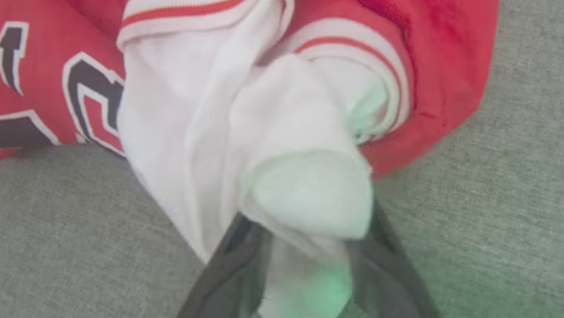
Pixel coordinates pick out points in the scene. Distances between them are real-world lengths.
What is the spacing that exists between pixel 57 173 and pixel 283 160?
129mm

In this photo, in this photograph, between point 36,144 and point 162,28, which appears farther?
point 36,144

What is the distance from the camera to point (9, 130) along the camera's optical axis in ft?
0.423

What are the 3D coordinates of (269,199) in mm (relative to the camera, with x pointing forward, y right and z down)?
(77, -2, 8)

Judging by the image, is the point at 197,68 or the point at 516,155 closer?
the point at 197,68

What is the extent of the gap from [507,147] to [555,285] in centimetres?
4.3

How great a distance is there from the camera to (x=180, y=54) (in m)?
0.100

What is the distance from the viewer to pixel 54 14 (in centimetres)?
11.5

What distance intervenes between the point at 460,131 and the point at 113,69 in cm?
11.0

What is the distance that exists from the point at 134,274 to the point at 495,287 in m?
0.123

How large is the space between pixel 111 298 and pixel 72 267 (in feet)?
0.069

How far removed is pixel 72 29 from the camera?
0.114 meters

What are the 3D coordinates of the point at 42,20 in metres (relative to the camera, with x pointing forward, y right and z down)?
(0.115, -0.072, -0.041)

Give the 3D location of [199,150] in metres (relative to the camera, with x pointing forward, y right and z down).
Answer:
(0.091, -0.019, -0.002)

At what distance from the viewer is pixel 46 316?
154mm

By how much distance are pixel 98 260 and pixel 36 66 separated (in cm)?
7.6

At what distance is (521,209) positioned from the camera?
4.71 inches

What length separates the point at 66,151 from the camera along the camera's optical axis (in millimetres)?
166

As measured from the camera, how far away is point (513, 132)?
124mm

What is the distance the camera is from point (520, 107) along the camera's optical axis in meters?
0.125

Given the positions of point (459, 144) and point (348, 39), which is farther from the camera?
point (459, 144)
